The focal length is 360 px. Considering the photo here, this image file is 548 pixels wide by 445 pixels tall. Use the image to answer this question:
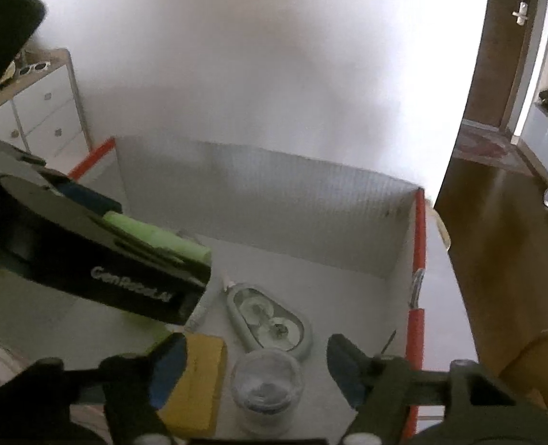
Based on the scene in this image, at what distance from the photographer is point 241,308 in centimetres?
26.4

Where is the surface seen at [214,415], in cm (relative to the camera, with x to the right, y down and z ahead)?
(-3.5, 11.6, 19.1)

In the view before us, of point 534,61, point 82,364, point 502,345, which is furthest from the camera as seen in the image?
point 534,61

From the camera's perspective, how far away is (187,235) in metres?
0.343

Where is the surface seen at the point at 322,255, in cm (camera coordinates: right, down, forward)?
(4.3, 2.9, 31.3)

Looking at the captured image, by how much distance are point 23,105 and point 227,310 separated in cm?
91.4

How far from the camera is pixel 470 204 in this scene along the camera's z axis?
5.351ft

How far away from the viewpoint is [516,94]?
204.2 cm

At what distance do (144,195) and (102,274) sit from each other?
0.815 ft

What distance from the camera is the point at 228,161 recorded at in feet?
0.925

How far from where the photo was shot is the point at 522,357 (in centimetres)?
28.0

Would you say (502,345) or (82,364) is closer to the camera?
(82,364)

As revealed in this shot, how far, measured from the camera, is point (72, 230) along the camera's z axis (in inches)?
3.56

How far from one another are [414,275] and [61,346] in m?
0.267

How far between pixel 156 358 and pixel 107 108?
118.3cm

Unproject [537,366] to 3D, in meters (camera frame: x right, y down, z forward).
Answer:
(0.261, 0.132, 0.257)

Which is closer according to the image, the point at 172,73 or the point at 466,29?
the point at 466,29

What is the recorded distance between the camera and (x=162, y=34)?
2.935 ft

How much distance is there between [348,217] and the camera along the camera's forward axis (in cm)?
27.9

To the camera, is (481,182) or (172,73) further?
(481,182)

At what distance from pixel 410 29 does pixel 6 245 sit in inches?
39.21

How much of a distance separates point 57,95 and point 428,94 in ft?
3.620

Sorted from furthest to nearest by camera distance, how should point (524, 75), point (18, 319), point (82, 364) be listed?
point (524, 75) → point (82, 364) → point (18, 319)
